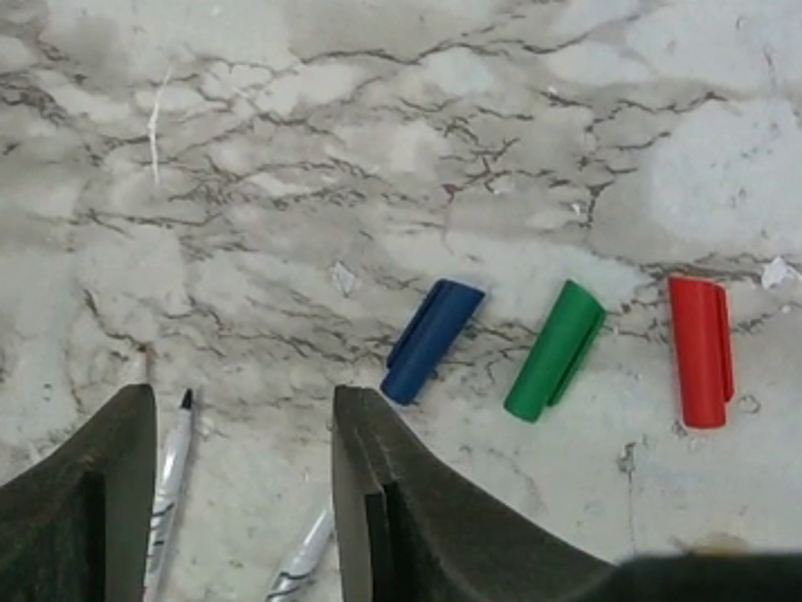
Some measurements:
If the blue cap seen at x=452, y=302 were picked up and set down at the green cap seen at x=578, y=317, which way would it have moved across the image: left or right? right
Which way, right or left, should the red cap seen at x=697, y=302 be shifted to be centred horizontally in the image? left
Is 5 centimeters forward too short, in the sense that the gripper's fingertips would stop short of the green cap seen at x=578, y=317? yes
Determine whether a 10 centimeters forward translation of the gripper moves the fingertips beyond the point level with the red cap seen at x=697, y=302. yes
